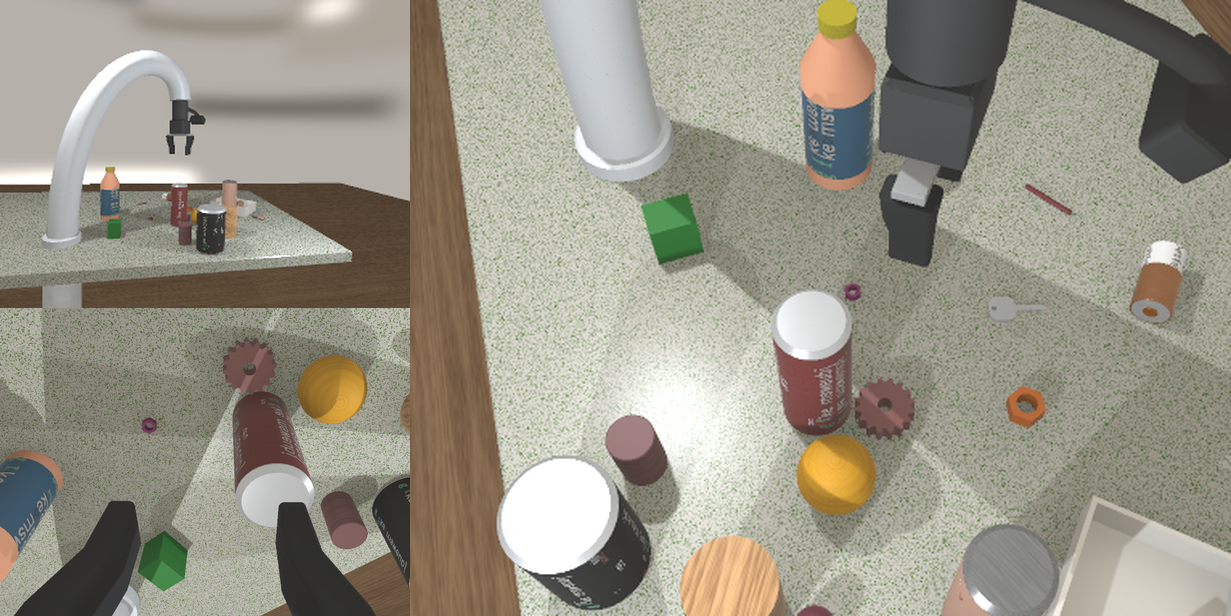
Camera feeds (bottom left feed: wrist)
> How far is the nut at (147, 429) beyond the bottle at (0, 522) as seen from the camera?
59 mm farther.
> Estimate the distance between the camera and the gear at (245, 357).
Around 324 mm.
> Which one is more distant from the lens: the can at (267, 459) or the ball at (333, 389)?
The ball is further away.
